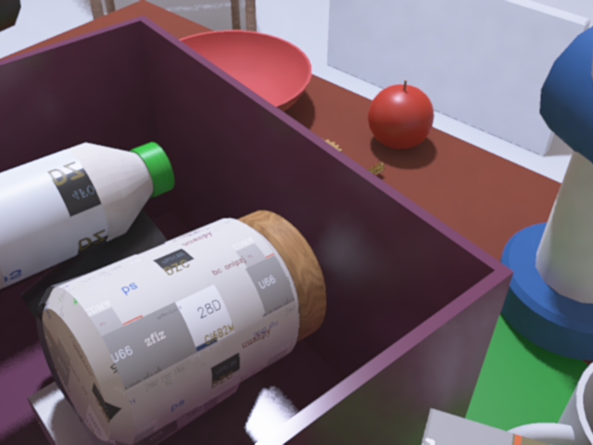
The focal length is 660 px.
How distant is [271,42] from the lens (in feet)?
2.295

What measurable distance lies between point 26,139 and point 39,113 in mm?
19

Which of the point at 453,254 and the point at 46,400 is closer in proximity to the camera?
the point at 453,254

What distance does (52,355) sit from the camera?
10.56 inches

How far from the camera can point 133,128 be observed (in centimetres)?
47.9

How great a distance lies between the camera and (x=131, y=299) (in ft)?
0.781

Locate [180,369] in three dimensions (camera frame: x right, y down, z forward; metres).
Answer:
(-0.042, 0.053, 0.239)

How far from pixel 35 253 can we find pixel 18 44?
1.967 metres

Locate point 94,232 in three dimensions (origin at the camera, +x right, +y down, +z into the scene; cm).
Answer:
(-10.8, 0.5, 35.3)

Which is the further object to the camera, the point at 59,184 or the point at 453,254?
the point at 59,184

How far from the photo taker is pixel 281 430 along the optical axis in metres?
0.218

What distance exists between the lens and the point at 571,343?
0.434 m

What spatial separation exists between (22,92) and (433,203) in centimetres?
33.0

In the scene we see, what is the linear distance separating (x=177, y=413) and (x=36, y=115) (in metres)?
0.255

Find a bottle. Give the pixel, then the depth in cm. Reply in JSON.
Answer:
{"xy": [45, 211], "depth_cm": 33.4}

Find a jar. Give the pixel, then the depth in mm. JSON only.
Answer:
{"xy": [182, 323], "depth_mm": 241}

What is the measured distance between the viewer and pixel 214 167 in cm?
44.4

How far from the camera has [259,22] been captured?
2.187 m
